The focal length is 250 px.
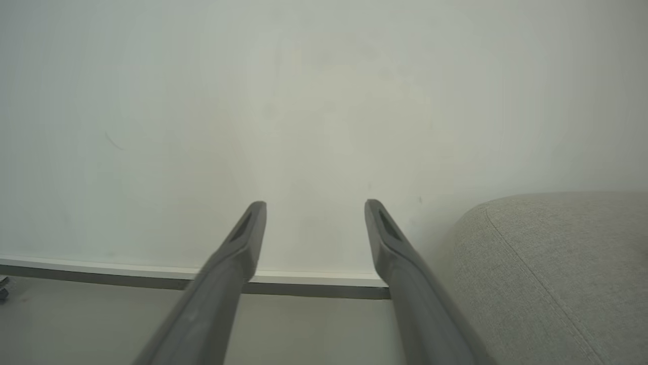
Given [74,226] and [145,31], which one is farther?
[74,226]

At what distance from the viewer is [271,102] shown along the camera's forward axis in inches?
14.56

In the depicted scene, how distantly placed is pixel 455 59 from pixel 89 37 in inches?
20.66

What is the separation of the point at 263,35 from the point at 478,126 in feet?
1.077

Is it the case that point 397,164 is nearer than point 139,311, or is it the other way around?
point 397,164

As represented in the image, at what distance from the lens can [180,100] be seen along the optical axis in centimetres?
38.1

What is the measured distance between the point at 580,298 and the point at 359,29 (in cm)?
35.5

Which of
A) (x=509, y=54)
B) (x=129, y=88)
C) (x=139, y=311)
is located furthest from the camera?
(x=139, y=311)

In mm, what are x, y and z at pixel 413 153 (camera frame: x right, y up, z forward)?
(137, 75, 385)

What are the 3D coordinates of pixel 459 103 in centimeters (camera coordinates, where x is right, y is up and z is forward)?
(18.9, 13.9, 34.4)

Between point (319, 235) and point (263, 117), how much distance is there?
0.235 meters

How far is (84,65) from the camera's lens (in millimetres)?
367

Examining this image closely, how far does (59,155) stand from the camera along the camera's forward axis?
44.7cm

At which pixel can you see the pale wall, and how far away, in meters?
(304, 101), 0.365 meters

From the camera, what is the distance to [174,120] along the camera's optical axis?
39.7 cm

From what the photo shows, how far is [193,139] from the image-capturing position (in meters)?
0.408

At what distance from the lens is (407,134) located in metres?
0.371

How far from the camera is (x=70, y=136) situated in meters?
0.426
